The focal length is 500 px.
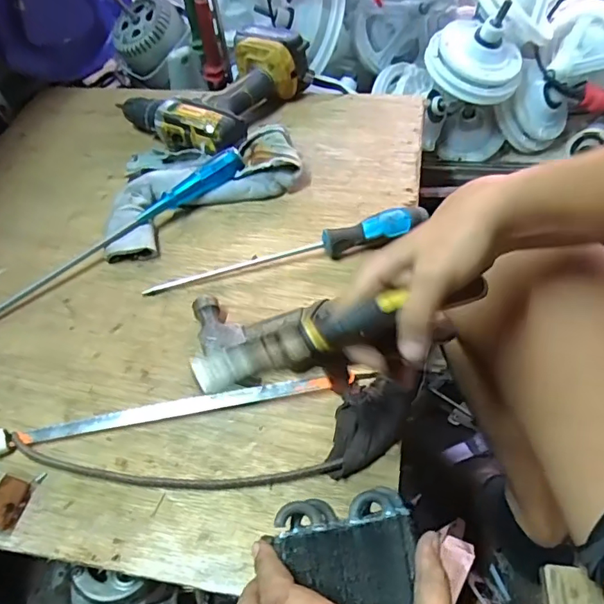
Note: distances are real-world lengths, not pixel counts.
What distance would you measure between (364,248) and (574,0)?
63.6 centimetres

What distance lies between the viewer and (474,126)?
84.3cm

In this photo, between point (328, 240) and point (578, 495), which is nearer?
point (578, 495)

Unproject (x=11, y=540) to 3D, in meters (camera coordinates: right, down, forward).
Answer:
(-0.226, 0.186, 0.381)

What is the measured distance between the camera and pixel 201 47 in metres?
0.716

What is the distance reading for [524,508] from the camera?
21.44 inches

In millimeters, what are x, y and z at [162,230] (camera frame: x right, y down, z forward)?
(-162, -82, 585)

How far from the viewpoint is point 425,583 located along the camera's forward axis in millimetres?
260

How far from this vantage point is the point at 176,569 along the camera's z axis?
36.2cm

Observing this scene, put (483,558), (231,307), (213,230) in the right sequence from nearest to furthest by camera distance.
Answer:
(231,307) < (213,230) < (483,558)

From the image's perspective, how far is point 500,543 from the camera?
0.636 metres

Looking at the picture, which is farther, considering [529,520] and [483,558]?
[483,558]

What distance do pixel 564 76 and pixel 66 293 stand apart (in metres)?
0.802

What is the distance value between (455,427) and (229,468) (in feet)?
1.399

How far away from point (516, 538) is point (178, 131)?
2.175 ft

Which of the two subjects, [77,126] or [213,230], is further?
[77,126]

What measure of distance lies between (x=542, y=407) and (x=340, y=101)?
1.671 ft

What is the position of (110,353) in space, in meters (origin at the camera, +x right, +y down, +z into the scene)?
(-0.186, 0.050, 0.484)

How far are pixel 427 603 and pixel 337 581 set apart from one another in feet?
0.154

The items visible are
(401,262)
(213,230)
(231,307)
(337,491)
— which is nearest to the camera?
(401,262)

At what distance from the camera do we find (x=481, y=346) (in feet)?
1.419

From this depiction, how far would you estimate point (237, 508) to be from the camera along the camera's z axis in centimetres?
38.7

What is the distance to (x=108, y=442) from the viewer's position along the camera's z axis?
0.427m
